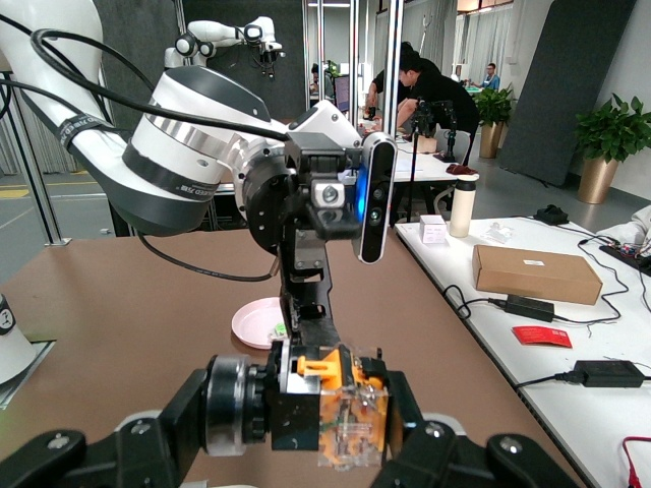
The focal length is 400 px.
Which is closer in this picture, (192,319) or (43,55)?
(43,55)

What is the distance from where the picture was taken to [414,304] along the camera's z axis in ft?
3.248

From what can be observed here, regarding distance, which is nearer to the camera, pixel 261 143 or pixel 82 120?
pixel 261 143

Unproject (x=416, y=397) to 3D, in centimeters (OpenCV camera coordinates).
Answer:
(16.2, 27.7, 71.8)

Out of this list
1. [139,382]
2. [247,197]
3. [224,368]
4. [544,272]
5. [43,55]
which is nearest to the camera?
[224,368]

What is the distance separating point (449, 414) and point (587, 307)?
54.5cm

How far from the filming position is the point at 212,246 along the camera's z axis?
51.39 inches

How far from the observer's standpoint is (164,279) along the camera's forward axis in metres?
1.110

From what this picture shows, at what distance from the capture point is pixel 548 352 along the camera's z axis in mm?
823

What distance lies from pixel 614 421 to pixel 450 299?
0.421m

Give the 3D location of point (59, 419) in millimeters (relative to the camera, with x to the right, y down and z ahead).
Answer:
(-465, 301, 675)

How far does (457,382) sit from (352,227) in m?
0.587

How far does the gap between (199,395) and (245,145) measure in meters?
0.270

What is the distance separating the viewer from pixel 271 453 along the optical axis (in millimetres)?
614

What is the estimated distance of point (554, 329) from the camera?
88.4 centimetres

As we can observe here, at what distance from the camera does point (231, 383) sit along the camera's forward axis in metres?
0.141

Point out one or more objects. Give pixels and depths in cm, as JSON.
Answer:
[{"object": "switch", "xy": [336, 408], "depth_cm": 14.1}]

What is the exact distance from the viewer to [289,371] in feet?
0.483
